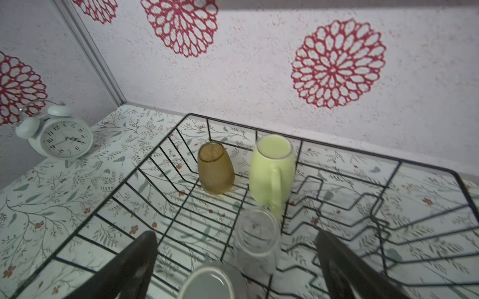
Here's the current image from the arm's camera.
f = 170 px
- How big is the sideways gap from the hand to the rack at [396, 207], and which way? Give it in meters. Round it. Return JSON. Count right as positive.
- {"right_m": 0.30}
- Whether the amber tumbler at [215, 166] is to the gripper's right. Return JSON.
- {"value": false}
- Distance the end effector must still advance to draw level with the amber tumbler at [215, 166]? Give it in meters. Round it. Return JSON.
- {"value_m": 0.19}
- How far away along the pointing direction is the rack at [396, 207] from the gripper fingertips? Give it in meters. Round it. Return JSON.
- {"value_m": 0.18}
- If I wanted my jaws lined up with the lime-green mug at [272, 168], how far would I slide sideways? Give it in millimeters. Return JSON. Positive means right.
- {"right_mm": 50}
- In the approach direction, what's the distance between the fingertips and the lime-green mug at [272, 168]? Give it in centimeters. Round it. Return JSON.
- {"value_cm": 15}
